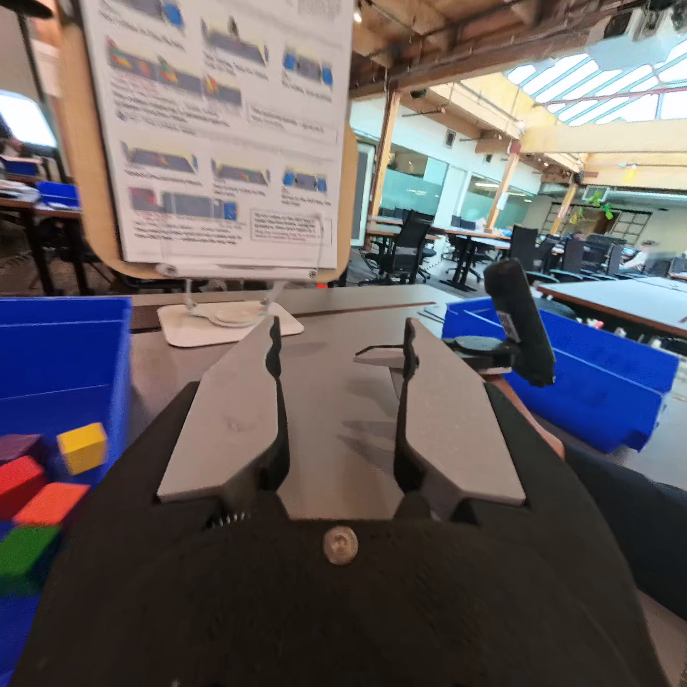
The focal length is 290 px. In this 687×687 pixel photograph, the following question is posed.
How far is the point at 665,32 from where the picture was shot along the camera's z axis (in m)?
2.48

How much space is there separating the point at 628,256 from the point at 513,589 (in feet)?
20.23

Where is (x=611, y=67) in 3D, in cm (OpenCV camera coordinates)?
(271.0, -279.0, 291.3)

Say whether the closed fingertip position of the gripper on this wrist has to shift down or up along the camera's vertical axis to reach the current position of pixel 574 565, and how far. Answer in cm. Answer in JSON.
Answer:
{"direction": "down", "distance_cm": 5.4}

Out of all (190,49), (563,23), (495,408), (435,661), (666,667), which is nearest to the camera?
(435,661)

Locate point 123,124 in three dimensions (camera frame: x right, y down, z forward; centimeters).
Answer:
(-23.1, -23.0, 30.3)

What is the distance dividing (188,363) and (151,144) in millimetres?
259

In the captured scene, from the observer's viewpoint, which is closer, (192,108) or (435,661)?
(435,661)

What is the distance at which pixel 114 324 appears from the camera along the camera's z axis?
12.16 inches

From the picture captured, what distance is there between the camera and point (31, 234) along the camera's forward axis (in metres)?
1.79

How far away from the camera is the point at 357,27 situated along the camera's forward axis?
4.42 meters

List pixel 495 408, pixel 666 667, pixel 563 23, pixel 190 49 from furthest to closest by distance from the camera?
pixel 563 23 → pixel 190 49 → pixel 666 667 → pixel 495 408

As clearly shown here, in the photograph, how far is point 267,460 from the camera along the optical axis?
0.07 m

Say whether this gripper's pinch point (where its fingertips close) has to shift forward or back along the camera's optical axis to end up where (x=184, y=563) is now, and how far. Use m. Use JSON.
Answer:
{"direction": "back", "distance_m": 0.105}

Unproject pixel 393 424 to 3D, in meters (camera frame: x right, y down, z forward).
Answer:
(0.061, 0.099, 0.352)

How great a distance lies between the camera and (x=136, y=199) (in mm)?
327

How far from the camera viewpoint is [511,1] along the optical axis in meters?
3.00

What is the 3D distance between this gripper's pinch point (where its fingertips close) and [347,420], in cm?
22.0

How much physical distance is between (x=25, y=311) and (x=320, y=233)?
34.7 centimetres

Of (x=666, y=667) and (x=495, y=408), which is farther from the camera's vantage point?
(x=666, y=667)

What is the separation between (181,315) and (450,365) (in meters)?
0.53

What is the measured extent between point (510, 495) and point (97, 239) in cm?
43.2

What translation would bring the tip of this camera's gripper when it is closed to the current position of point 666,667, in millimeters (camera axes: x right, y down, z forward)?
(209, 223, 33)

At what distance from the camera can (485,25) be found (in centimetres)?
391.5

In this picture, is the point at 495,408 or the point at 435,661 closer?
the point at 435,661

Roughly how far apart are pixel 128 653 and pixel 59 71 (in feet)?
1.47

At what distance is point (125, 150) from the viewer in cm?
31.1
